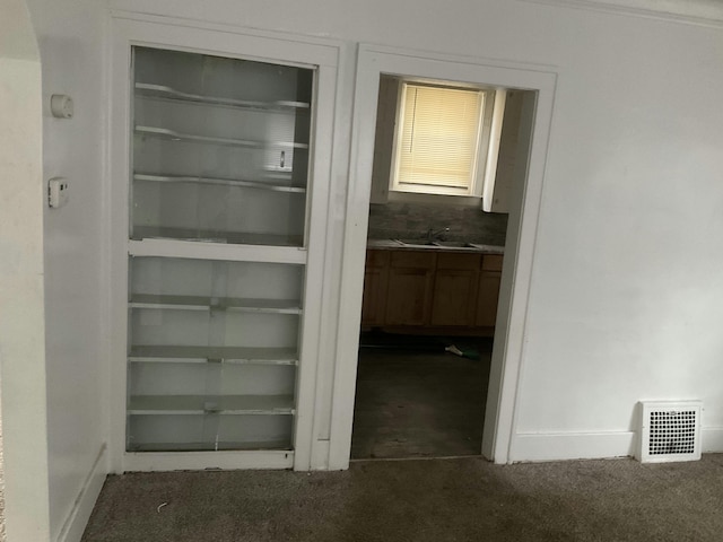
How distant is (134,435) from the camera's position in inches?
108

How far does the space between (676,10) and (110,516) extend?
3.46m

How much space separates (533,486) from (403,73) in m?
2.10

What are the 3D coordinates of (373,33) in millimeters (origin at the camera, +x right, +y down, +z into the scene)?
(53, -1058, 2473)

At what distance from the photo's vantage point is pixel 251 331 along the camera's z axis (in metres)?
2.82

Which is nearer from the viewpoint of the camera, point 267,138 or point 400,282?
point 267,138

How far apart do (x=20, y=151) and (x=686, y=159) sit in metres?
2.97

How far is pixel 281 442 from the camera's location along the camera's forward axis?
287 centimetres

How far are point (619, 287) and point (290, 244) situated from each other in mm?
1750

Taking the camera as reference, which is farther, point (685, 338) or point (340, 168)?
point (685, 338)

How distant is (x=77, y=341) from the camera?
2100 millimetres

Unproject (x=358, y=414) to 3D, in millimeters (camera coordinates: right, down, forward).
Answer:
(-18, 904, 3486)

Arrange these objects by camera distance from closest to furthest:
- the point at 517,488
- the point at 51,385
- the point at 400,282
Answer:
1. the point at 51,385
2. the point at 517,488
3. the point at 400,282

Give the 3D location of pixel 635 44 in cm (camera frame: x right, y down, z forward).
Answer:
(134, -111, 272)

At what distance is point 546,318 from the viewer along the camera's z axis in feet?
9.50

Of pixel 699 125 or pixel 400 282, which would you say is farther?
pixel 400 282

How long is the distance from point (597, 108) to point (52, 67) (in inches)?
92.8

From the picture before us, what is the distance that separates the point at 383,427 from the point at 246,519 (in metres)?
1.17

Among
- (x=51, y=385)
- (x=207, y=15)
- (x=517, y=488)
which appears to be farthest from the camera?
(x=517, y=488)

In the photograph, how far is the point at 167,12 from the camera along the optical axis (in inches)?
90.4

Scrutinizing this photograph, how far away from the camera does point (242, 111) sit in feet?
8.68

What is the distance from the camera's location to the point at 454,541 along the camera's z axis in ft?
7.59

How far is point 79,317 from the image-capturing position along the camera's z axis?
2.12m
